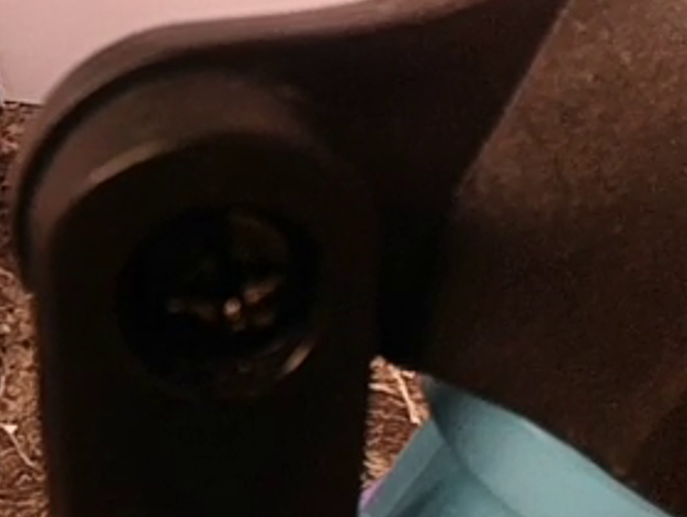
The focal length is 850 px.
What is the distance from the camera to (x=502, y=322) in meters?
0.058

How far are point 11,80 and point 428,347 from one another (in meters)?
0.879

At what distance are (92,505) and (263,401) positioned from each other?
0.56 inches

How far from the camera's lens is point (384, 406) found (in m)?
0.449

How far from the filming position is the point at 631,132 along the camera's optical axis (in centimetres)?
5.3

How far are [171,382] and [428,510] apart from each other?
29mm

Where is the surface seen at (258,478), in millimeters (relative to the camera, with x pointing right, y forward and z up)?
(-6, 56, -15)

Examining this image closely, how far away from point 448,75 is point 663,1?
0.62 inches

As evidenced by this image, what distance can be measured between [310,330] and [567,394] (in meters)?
0.019

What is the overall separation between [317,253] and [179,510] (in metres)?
0.021

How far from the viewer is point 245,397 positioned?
2.11 inches

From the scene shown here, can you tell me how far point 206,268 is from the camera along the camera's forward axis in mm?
52

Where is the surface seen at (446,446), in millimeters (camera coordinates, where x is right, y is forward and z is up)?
(9, 71, -16)

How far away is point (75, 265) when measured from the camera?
1.88 inches

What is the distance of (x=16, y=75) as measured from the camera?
83.1cm

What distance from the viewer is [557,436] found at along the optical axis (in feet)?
0.190

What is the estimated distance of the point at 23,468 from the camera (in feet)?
1.382

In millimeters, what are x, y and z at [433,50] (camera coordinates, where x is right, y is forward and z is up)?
(6, 52, 13)
